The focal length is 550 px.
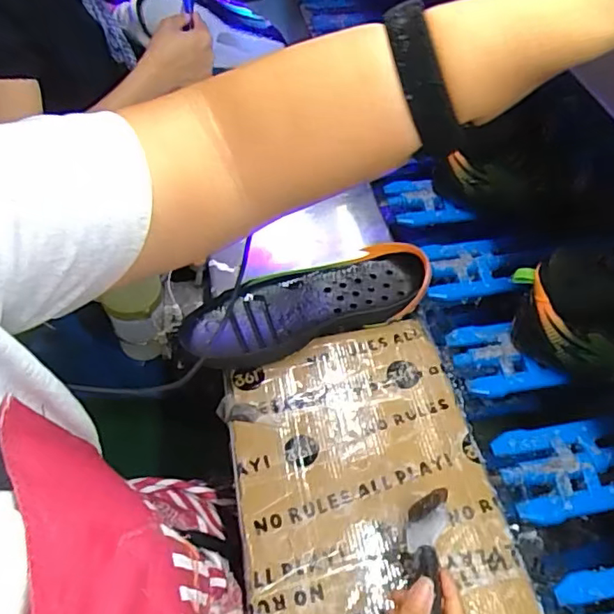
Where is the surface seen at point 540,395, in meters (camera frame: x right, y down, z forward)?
(0.350, 0.133, 0.818)

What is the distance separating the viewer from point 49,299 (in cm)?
25.6

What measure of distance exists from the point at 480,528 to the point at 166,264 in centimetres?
36.6

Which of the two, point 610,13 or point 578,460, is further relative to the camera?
point 578,460

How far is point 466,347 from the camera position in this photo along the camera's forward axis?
2.131 feet

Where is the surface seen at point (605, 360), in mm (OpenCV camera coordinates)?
(316, 57, 580)

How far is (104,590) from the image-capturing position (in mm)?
236

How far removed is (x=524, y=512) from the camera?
53.6cm

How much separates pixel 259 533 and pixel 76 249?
1.110 ft

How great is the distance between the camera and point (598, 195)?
71.6 centimetres

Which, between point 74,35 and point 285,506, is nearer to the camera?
point 285,506

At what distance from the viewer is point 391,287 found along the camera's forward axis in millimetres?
642

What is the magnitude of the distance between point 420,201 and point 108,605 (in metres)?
0.676

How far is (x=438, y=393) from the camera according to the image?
0.566 metres

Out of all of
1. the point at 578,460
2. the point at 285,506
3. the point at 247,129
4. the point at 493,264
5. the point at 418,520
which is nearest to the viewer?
the point at 247,129

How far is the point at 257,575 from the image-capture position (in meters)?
0.464

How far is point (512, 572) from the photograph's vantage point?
46.0 cm

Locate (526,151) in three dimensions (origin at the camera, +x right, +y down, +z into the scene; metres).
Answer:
(0.278, -0.198, 0.693)

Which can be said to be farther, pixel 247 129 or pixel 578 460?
pixel 578 460

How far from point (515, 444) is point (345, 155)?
0.409m

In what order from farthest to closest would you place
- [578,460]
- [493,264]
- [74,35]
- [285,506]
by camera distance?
[493,264] → [74,35] → [578,460] → [285,506]

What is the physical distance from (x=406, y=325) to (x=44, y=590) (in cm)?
46.7

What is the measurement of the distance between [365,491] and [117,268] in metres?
0.338
